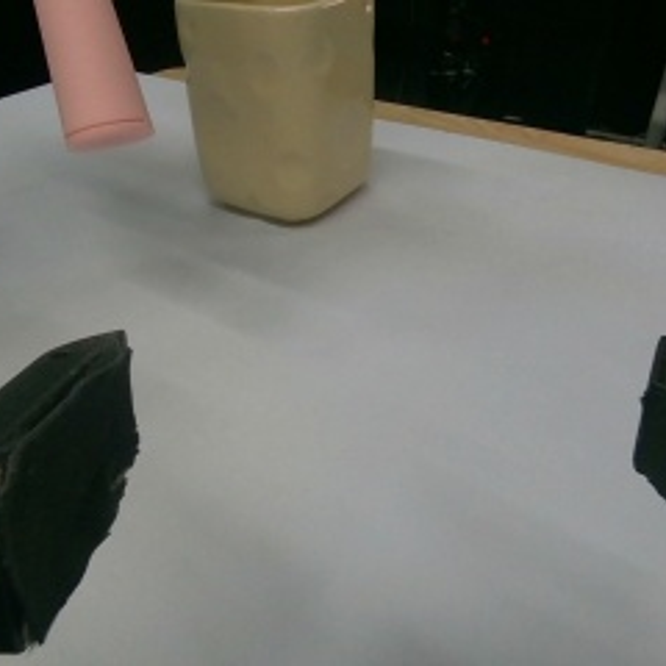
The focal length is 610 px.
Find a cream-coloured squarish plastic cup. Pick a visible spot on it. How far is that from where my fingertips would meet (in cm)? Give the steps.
Where the fingertips would meet: at (371, 367), depth ~ 11.2 cm
Cream-coloured squarish plastic cup: at (278, 54), depth ~ 27.7 cm
Ahead = object depth - fingertip depth = 27.7 - 11.2 = 16.5 cm
Right of the fingertips ~ -2.9 cm
Down from the fingertips ~ -13.5 cm
Straight-line distance = sqrt(ahead**2 + right**2 + down**2) = sqrt(16.5**2 + (-2.9)**2 + (-13.5)**2) = 21.5 cm
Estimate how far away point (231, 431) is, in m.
0.218
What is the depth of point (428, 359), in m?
0.245
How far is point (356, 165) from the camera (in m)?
0.346
